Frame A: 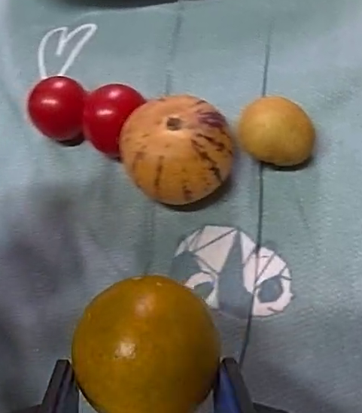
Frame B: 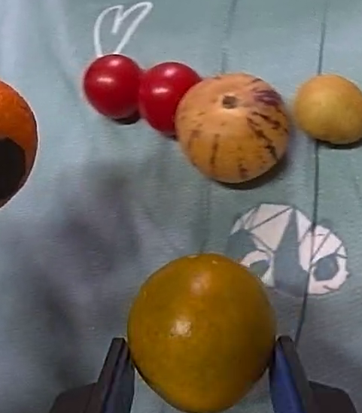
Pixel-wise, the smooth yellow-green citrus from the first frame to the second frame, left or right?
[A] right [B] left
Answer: [A] right
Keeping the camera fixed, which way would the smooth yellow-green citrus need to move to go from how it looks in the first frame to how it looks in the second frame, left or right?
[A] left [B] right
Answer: [B] right
